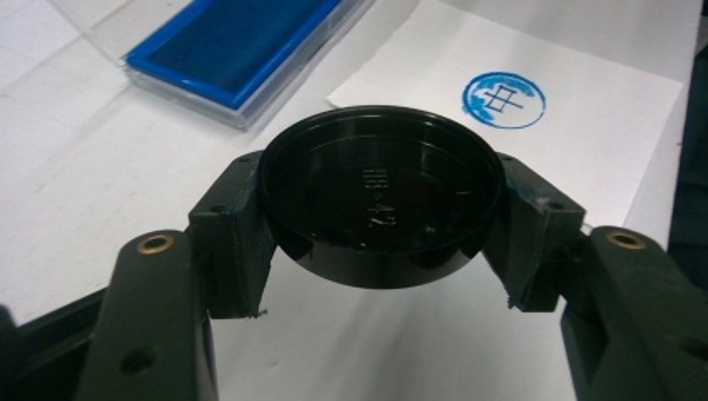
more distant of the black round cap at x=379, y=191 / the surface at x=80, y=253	The surface at x=80, y=253
